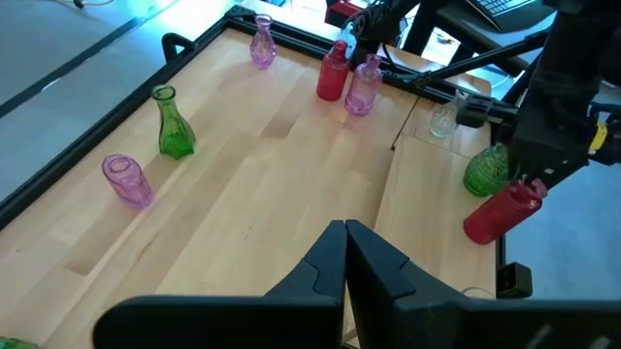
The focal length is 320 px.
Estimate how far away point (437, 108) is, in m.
0.77
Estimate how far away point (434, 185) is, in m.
0.56
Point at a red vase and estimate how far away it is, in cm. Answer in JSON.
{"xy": [335, 66], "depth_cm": 66.1}
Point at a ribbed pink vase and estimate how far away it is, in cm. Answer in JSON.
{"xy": [121, 170], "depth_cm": 44.4}
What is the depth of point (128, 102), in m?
0.60
